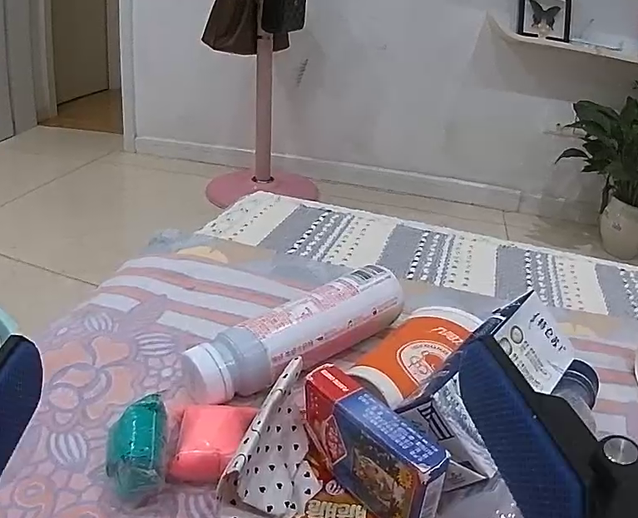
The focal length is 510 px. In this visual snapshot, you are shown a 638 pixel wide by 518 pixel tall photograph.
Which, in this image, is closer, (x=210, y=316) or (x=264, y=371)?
(x=264, y=371)

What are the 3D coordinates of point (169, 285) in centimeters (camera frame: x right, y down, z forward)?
(-13.0, 2.5, 43.7)

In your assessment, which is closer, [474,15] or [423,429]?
[423,429]

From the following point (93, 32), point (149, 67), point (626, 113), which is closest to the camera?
point (626, 113)

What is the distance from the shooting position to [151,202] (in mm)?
1589

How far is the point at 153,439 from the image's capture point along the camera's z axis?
0.241m

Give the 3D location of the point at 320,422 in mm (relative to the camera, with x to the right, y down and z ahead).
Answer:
(2, 87, 264)

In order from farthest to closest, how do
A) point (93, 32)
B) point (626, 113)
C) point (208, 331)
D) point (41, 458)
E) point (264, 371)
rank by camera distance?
point (93, 32) → point (626, 113) → point (208, 331) → point (264, 371) → point (41, 458)

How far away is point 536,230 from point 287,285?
53.68 inches

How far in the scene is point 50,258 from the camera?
4.014ft

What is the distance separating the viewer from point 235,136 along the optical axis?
189.2 cm

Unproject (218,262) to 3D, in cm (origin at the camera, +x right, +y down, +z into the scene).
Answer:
(-9.4, 0.4, 47.7)

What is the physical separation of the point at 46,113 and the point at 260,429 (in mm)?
2797

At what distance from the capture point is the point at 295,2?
1380 mm

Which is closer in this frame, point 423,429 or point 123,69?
point 423,429

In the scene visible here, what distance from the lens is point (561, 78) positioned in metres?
1.482

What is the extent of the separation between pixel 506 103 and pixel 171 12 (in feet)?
4.149

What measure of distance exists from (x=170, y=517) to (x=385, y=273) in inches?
9.15

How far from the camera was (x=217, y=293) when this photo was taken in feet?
1.419

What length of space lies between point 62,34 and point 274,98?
180.8cm

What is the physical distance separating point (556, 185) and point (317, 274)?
57.39 inches

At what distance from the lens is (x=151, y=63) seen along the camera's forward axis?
184.0cm

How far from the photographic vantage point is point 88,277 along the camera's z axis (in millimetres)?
1164
